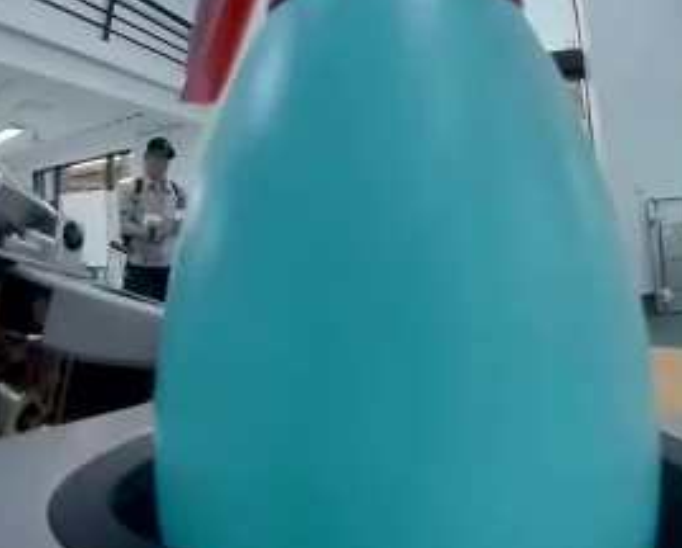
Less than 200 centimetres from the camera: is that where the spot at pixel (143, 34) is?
No.

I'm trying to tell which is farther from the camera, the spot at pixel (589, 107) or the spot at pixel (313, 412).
The spot at pixel (589, 107).

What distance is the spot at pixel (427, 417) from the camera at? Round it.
10 centimetres.

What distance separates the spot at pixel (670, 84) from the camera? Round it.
244 centimetres.

